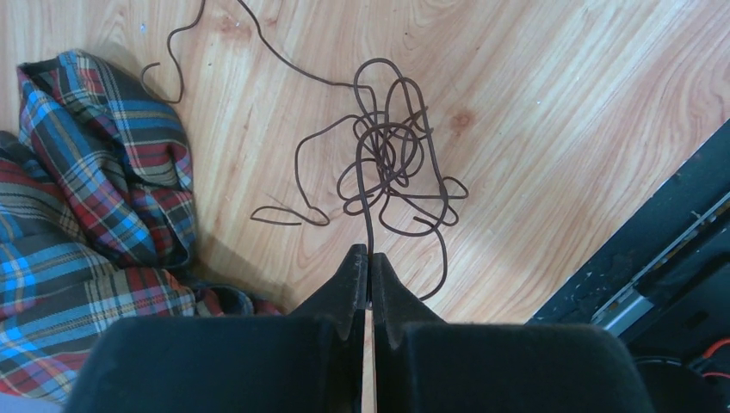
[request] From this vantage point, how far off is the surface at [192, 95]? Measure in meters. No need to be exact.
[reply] Approx. 0.29 m
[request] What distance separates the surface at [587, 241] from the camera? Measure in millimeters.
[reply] Approx. 231 mm
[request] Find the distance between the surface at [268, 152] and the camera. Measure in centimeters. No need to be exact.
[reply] Approx. 28 cm
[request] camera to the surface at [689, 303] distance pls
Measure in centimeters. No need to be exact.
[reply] Approx. 22 cm
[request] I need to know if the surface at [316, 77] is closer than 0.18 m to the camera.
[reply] No
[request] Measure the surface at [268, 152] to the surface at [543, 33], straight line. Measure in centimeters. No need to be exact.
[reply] Approx. 20 cm
